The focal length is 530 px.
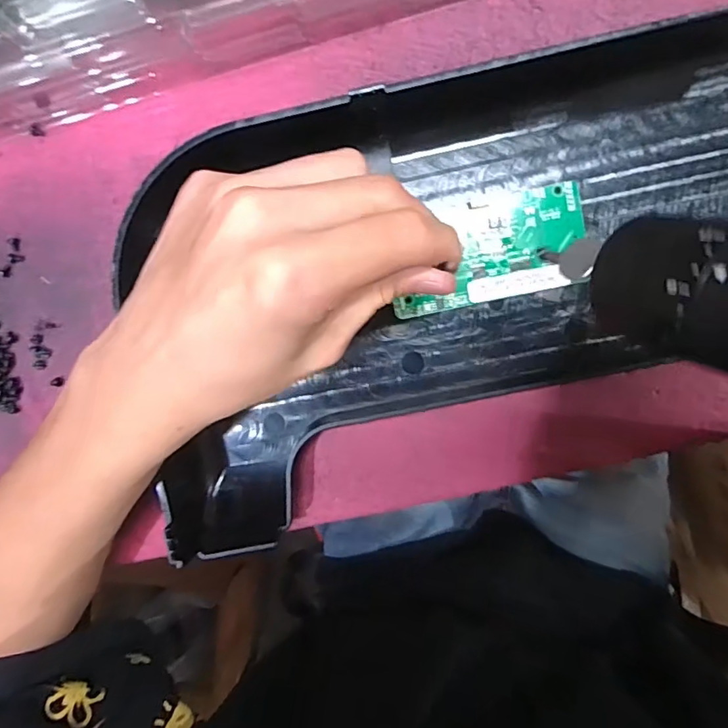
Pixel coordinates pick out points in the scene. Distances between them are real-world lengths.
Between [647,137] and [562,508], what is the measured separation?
1.100 ft

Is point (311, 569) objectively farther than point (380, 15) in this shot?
Yes

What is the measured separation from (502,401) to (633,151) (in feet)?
0.445

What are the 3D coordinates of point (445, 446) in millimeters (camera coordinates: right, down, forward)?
(43, 44, 282)

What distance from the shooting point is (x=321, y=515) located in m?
0.280

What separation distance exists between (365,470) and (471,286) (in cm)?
11.0

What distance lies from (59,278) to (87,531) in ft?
0.438

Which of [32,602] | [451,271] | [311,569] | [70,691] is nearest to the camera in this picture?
[451,271]

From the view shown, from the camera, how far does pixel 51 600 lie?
0.245 meters

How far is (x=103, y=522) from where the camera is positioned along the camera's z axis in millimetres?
220

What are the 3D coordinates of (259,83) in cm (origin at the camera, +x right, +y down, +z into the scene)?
(-5.1, -13.7, 25.9)

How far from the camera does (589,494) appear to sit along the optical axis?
1.566 ft

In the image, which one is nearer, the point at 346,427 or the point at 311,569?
the point at 346,427

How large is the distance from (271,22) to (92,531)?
24.0cm

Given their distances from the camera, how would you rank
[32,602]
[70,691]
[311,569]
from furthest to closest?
[311,569], [70,691], [32,602]

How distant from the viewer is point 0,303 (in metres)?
0.279

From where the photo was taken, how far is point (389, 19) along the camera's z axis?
25.6cm

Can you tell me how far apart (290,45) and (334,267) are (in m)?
0.168

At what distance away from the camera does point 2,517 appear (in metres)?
0.219

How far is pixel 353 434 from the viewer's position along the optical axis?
0.913 feet

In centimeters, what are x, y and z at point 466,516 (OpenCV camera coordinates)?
(9.4, 13.9, 48.6)

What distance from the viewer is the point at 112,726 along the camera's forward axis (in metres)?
0.251

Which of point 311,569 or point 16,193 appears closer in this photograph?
point 16,193
